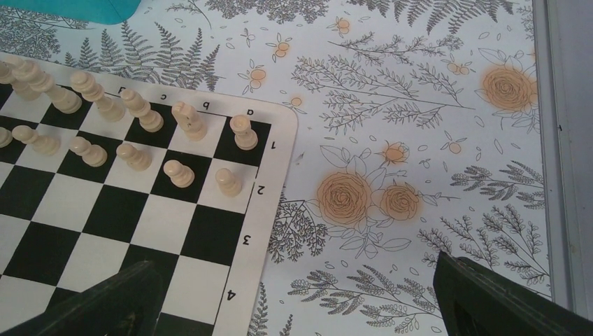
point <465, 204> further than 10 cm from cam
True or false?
true
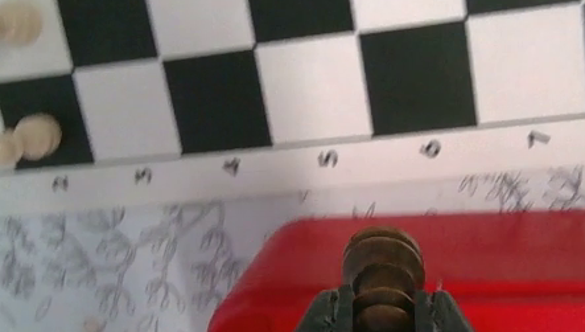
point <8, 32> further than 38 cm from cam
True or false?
false
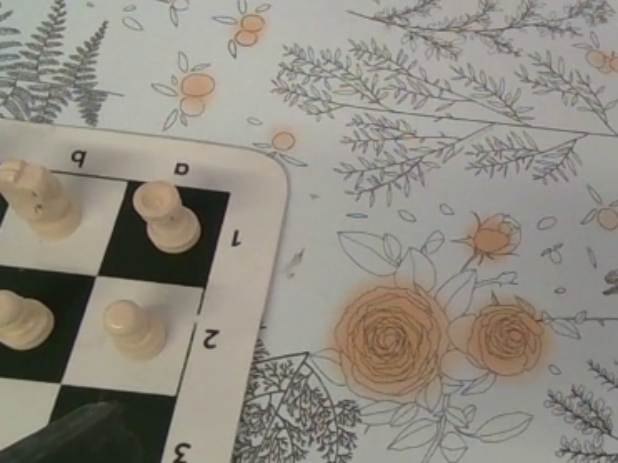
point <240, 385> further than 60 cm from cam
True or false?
false
